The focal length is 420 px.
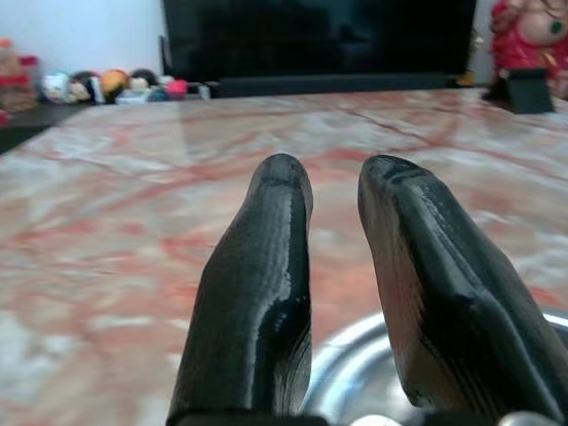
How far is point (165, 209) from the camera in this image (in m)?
0.40

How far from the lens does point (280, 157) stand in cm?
10.1

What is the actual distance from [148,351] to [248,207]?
194 millimetres

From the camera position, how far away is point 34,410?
20.7 centimetres

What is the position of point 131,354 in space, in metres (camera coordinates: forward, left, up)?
(0.236, 0.087, -0.081)

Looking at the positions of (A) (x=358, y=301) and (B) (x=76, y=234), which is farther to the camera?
(B) (x=76, y=234)

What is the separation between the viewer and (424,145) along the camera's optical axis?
0.53 meters

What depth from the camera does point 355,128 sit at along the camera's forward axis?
0.60m

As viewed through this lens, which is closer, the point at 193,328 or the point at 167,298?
the point at 193,328

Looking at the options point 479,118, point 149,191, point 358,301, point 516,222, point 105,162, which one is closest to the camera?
point 358,301

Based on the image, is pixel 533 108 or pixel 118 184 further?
pixel 533 108

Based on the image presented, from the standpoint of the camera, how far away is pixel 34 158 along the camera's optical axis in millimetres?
556

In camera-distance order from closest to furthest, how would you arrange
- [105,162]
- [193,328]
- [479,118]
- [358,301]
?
1. [193,328]
2. [358,301]
3. [105,162]
4. [479,118]

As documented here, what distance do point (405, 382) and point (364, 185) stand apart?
0.142 feet

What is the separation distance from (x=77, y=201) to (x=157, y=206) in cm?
9.1

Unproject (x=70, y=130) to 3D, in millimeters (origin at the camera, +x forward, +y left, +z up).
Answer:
(683, 355, 137)

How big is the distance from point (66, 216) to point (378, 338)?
0.34 meters

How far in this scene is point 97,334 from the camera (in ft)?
0.83

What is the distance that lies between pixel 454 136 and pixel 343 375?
0.48 meters

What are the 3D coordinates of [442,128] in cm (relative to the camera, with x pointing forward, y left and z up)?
(58.9, -22.6, 12.1)

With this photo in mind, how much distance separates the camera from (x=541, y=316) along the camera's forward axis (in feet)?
0.23

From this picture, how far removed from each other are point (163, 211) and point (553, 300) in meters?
0.32

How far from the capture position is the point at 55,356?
237 mm
